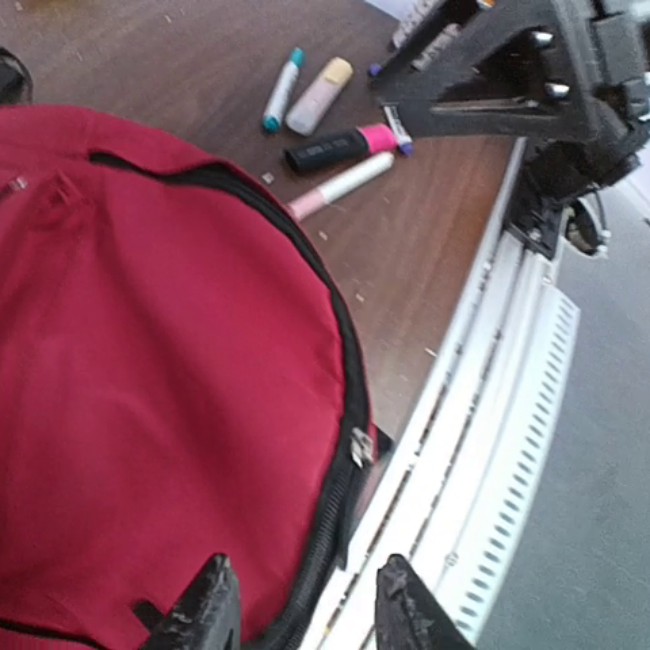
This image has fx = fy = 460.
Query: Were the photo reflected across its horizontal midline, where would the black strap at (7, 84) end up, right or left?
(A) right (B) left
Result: B
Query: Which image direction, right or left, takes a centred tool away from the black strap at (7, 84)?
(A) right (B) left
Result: A
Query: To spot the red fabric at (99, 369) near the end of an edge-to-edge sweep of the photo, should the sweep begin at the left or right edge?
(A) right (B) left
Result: A
